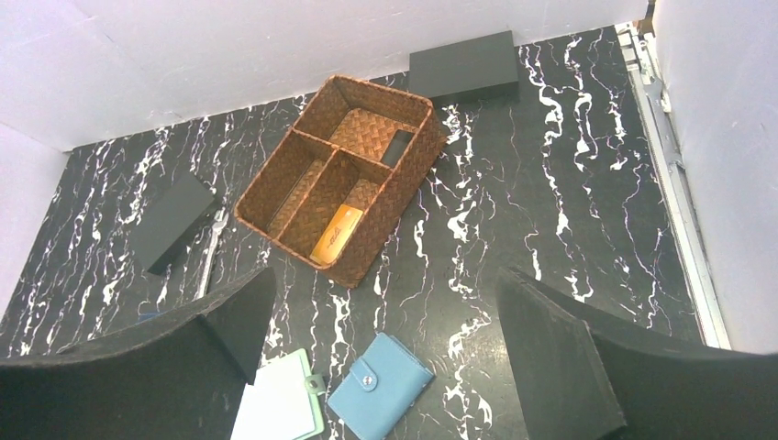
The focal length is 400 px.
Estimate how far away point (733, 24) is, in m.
0.353
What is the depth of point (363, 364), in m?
0.463
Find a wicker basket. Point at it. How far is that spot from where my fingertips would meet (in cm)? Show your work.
Where the fingertips would meet: pixel (384, 275), depth ≈ 14.9 cm
Wicker basket: pixel (355, 103), depth ≈ 64.4 cm
Ahead = object depth − fingertip depth = 64.4 − 14.9 = 49.5 cm
Right of the fingertips ≈ -5.3 cm
Down from the fingertips ≈ -21.5 cm
Straight-line distance = √(ahead² + right² + down²) = √(49.5² + (-5.3)² + (-21.5)²) = 54.2 cm
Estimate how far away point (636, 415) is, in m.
0.065
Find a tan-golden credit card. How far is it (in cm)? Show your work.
Pixel: (347, 217)
Edge pixels: (319, 263), (352, 207)
Apparent span = √((352 − 319)² + (263 − 207)²) = 65 px
Actual span ≈ 9.2 cm
Depth = focal length × actual span / apparent span = 400 × 9.2 / 65 = 56.6 cm
